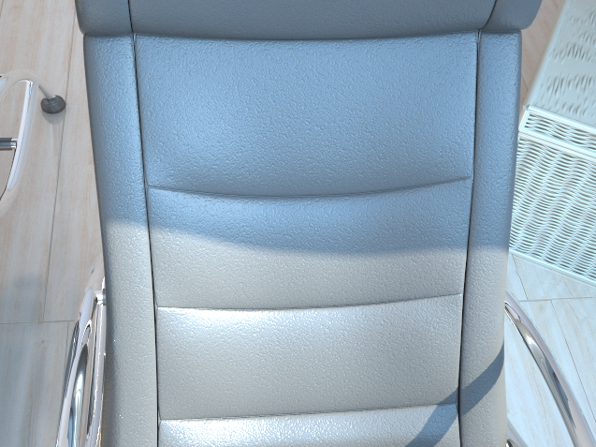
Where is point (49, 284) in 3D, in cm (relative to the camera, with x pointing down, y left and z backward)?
(16, 64, -212)

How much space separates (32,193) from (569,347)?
1.49m

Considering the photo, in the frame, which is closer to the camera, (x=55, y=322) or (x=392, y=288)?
(x=392, y=288)

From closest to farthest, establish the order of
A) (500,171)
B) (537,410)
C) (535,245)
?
1. (500,171)
2. (537,410)
3. (535,245)

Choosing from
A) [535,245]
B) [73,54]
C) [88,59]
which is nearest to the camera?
[88,59]

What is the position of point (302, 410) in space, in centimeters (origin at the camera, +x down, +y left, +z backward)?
(33, -1, -148)

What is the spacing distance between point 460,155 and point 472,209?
0.09 metres

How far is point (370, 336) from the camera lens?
1.45 m

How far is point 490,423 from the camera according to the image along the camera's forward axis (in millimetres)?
1479

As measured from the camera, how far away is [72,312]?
2079 millimetres

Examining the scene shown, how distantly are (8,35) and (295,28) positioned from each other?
5.68ft

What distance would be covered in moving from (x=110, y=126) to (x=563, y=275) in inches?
57.6

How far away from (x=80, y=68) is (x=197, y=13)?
151 centimetres

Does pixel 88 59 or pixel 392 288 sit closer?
pixel 88 59

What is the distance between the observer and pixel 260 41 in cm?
132

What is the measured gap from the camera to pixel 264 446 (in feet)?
4.80

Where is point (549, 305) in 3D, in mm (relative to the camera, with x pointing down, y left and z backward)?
(215, -661, -2222)

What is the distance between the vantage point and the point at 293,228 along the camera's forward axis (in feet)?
4.55

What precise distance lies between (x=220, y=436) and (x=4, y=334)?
0.83 m

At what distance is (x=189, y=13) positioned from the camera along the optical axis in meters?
1.24

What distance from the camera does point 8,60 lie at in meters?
2.63

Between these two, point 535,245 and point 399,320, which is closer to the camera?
point 399,320

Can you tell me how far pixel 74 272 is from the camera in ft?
7.06
